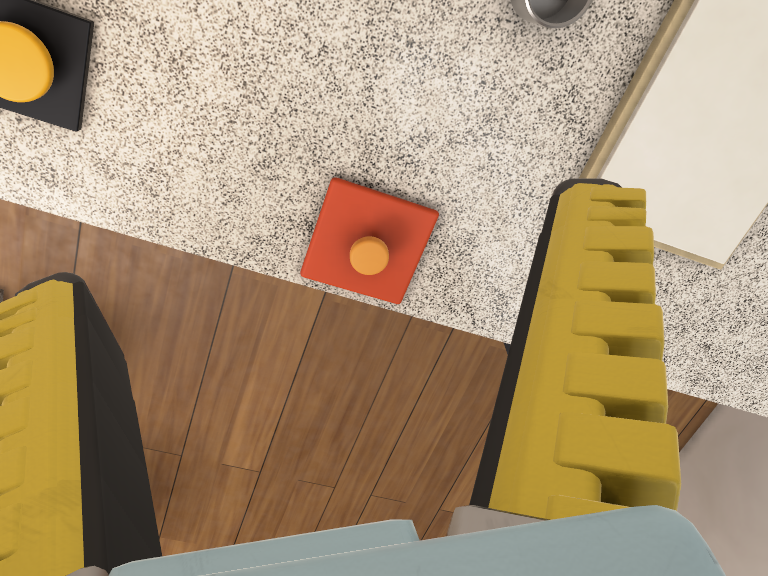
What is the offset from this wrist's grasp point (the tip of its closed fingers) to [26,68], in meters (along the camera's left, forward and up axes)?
(0.316, 0.396, 0.201)

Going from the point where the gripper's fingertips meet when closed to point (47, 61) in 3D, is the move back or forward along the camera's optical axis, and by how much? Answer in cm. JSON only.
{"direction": "forward", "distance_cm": 39.5}

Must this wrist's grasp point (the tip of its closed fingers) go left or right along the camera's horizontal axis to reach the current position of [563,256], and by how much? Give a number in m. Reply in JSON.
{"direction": "right", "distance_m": 0.046}

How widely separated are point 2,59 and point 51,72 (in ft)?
0.13

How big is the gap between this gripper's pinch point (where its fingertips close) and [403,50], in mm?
504

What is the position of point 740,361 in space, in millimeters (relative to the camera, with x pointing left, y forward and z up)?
(-495, 805, -102)

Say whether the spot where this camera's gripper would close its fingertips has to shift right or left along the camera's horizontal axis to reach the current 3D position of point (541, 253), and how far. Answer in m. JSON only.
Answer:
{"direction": "right", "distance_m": 0.044}

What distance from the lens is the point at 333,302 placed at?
5.769 ft

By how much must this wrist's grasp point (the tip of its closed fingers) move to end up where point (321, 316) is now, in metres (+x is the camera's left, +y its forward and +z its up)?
(0.178, 1.640, -0.090)

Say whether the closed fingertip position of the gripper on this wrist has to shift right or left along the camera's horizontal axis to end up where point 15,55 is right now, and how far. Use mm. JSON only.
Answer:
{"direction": "left", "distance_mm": 323}

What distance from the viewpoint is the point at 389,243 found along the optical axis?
2.209 ft

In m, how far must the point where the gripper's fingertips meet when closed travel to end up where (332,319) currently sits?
1.66

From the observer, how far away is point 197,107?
1.961 ft

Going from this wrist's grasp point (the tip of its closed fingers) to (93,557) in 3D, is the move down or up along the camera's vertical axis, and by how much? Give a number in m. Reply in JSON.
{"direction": "down", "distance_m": 0.035}

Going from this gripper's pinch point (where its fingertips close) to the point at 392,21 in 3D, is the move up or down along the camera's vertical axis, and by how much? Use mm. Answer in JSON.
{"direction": "up", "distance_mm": 260}

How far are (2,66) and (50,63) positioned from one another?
0.04m

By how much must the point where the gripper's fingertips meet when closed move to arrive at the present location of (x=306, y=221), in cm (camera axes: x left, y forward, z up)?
(7.5, 52.6, 7.4)

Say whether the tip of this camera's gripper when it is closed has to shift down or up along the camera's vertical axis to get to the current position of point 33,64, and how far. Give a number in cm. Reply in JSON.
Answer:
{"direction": "up", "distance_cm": 20.4}

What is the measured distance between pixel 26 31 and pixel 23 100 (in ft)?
0.21

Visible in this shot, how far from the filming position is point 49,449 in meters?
0.08
